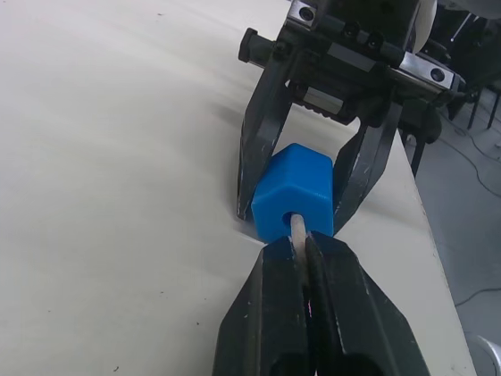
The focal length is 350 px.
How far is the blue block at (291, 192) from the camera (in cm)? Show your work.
Real size ≈ 2.8 cm
Opposite edges: (254, 193), (331, 192)
Size in the image = √((331 - 254)² + (193 - 192)²) = 77 px
Distance = focal length × real size / size in the image = 350 × 2.8 / 77 = 12.7 cm
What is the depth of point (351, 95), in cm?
15.9
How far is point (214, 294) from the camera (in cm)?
11.7
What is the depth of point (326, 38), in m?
0.139
